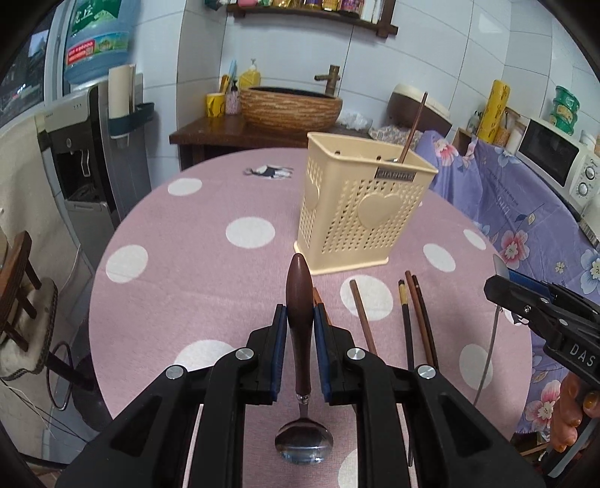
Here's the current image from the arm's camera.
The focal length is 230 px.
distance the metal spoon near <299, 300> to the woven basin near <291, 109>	67.2 cm
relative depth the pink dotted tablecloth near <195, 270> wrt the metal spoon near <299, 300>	14.5 cm
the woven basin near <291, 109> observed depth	60.6 cm
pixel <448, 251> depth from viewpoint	36.9 cm
